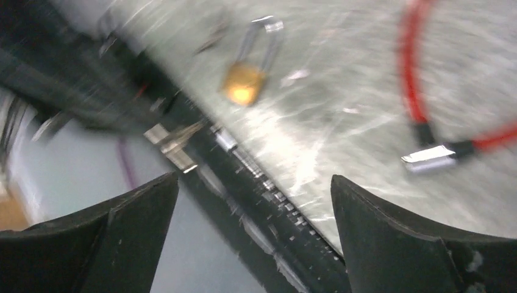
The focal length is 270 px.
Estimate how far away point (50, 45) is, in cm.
15.5
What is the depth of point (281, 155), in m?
0.352
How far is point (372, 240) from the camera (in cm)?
9.1
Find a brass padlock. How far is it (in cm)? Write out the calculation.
Location: (246, 76)
Edges: (234, 102), (274, 17)
Span in pixels = √((274 − 234)² + (102 − 17)²) = 94 px
True span ≈ 12.4 cm
Distance from the camera = focal length × true span ÷ span in pixels = 270 × 12.4 ÷ 94 = 35.6 cm
